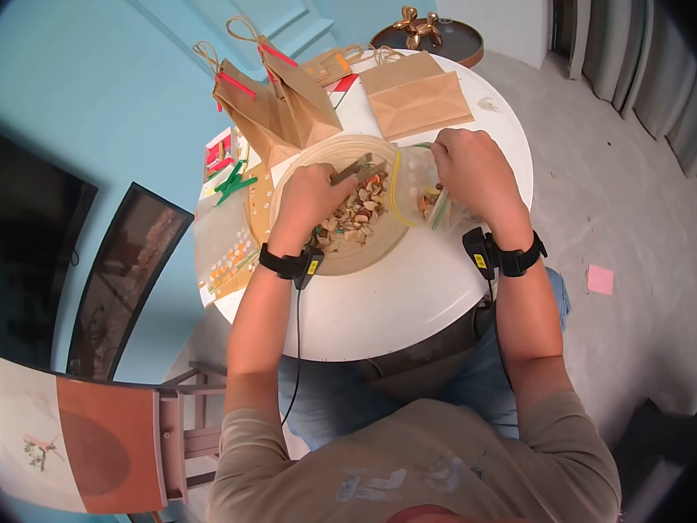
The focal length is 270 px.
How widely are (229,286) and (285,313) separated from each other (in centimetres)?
24.6

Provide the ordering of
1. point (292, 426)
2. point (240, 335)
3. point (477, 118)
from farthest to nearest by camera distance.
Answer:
point (292, 426), point (477, 118), point (240, 335)

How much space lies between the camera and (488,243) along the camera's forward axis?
295mm

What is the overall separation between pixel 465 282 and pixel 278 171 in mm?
497

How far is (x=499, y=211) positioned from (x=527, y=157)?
294mm

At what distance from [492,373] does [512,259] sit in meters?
0.272

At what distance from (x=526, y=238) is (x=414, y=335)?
244 millimetres

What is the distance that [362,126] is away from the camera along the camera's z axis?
0.580 meters

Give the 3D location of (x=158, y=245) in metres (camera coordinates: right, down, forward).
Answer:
(-0.867, -0.067, 1.002)

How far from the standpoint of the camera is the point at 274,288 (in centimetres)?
37.8

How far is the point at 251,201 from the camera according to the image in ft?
2.066

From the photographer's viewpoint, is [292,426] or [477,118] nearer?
[477,118]

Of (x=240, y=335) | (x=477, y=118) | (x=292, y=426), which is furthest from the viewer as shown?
(x=292, y=426)

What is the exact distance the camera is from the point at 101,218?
0.705m

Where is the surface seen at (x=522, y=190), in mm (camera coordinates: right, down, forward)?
(322, -126, 403)

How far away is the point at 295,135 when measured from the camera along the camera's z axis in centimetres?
60.6

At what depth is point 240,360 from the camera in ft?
1.195

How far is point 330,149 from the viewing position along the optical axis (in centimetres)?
53.9

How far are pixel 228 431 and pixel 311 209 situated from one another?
336 mm

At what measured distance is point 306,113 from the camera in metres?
0.547

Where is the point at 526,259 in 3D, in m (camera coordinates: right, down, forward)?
(0.202, -0.001, 0.254)

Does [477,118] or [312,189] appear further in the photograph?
[477,118]
